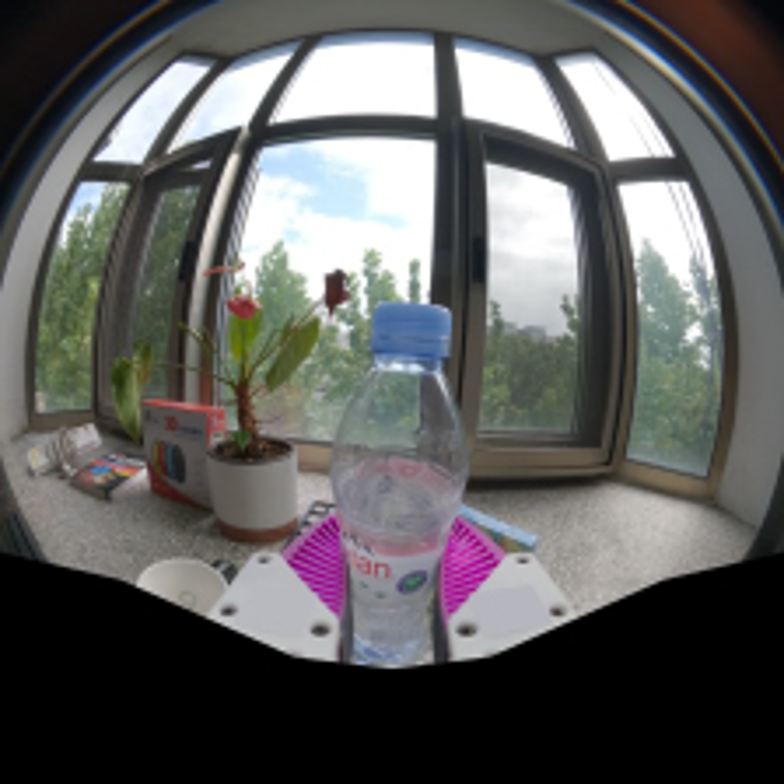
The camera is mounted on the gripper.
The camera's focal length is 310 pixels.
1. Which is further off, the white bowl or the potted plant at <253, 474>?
potted plant
